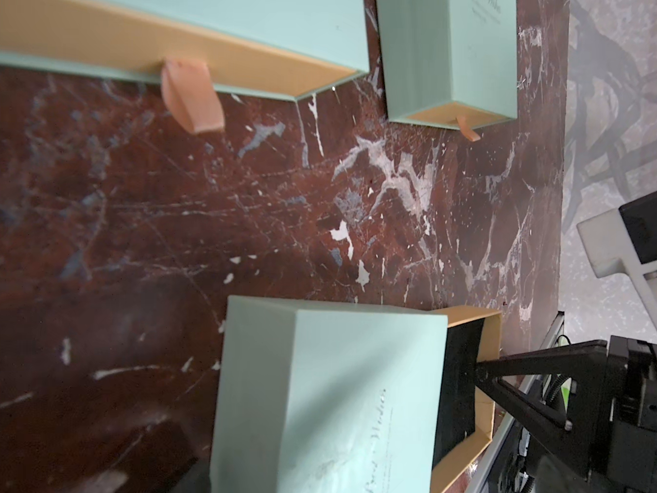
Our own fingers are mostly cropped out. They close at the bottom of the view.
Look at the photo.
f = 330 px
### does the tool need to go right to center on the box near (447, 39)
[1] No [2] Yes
[2]

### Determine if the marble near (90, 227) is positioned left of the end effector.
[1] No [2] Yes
[2]

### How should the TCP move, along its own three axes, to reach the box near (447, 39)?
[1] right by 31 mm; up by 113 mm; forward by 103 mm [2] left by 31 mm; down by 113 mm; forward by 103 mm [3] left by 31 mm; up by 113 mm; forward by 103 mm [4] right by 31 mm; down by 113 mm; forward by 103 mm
[1]

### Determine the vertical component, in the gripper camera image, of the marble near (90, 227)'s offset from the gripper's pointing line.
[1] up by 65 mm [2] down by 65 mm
[1]

